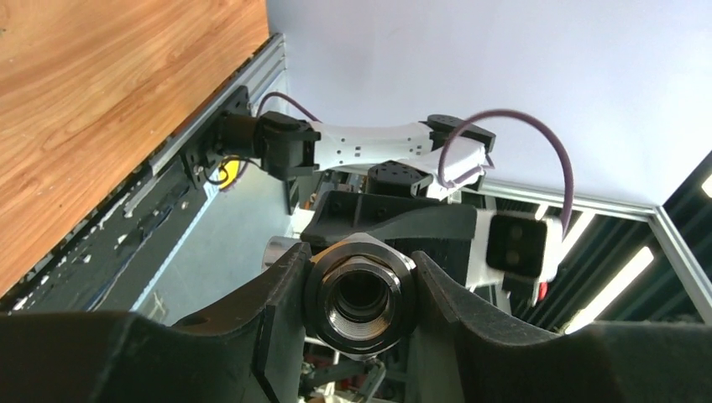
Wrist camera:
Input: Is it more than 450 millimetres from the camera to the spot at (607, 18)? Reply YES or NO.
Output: YES
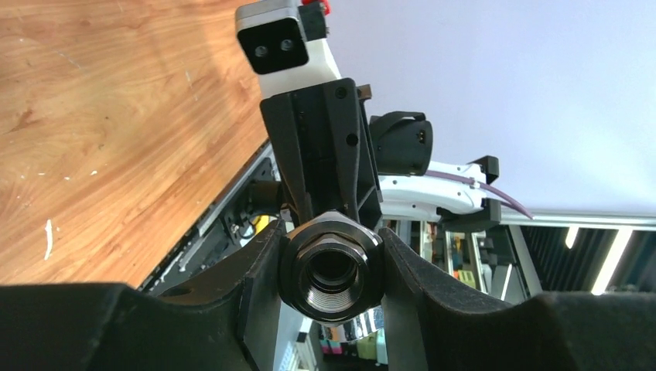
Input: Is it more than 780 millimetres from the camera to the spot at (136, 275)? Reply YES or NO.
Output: NO
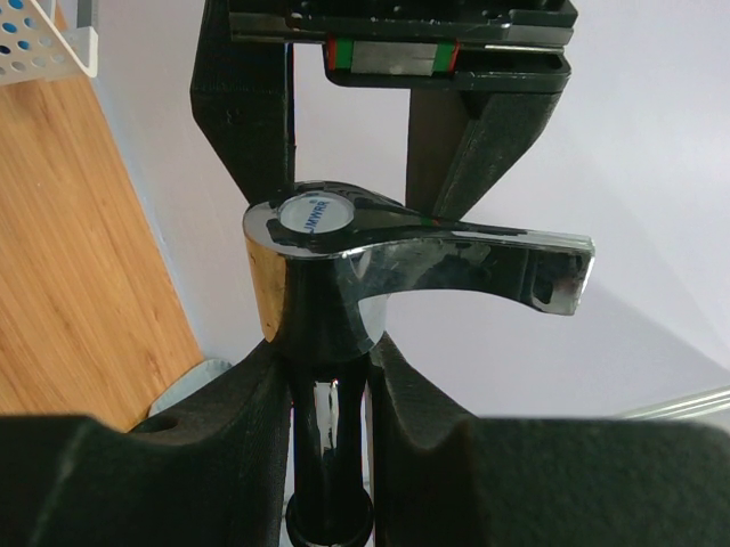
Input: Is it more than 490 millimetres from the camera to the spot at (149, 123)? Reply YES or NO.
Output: YES
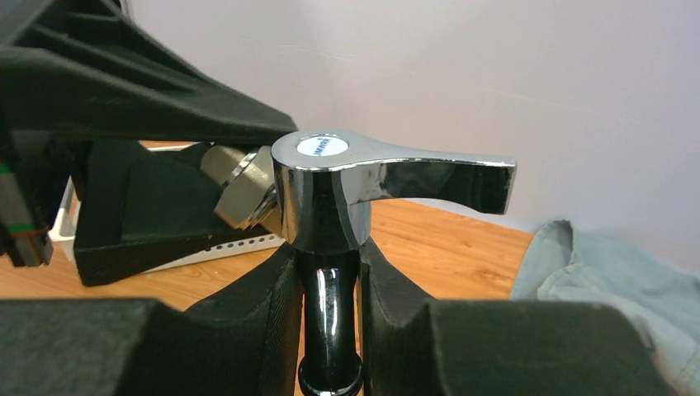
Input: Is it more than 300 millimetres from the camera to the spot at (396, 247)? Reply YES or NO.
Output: YES
